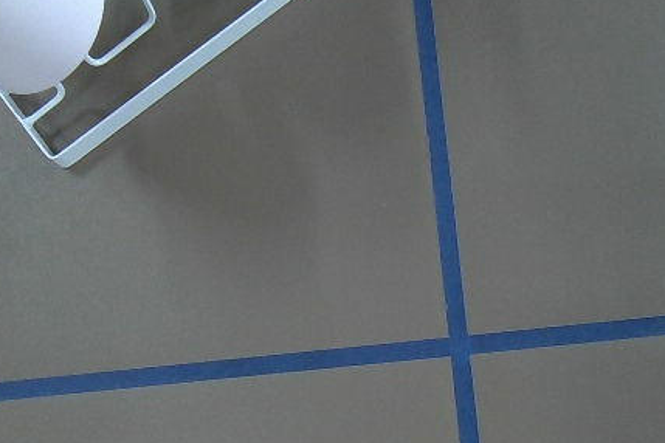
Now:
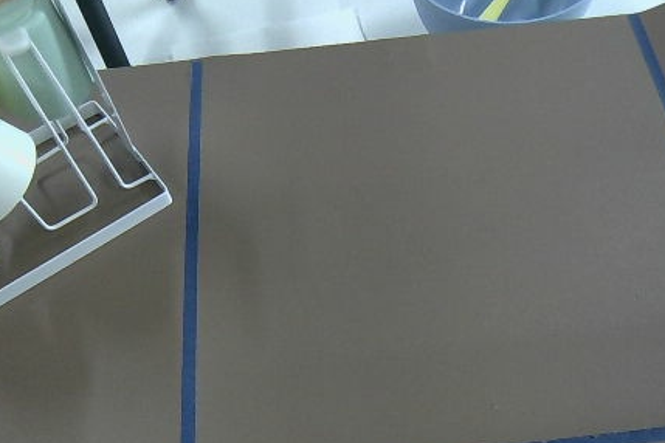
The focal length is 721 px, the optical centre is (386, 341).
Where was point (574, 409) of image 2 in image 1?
out of view
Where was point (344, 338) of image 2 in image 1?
[651, 141]
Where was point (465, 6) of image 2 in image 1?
out of view
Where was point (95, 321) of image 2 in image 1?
[305, 112]
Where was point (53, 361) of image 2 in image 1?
[259, 170]
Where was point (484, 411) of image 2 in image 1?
out of view
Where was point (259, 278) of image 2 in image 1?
[525, 48]
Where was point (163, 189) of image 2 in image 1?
out of view
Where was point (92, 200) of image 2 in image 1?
out of view
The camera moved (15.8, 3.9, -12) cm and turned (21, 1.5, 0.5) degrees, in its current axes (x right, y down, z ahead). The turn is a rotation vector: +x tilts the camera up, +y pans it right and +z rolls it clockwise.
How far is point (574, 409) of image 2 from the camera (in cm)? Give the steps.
Same point in image 1: out of view, so can't triangulate
Depth ≈ 48.3 cm
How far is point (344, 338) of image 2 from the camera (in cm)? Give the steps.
Same point in image 1: (651, 141)
Lens distortion: small
Without the rotation = (651, 141) rotated by (-21, -1.5, -0.5) degrees = (621, 409)
Shift in x = 621 − 344 = 277 px
Pixels from centre = 621 − 386 = 235 px
Depth = (focal length × move right − pixels from centre × move ahead) / shift = (721 × 15.8 − 235 × (-12)) / 277 = (11391.8 − (-2820)) / 277 = 14211.8 / 277 = 51.3 cm
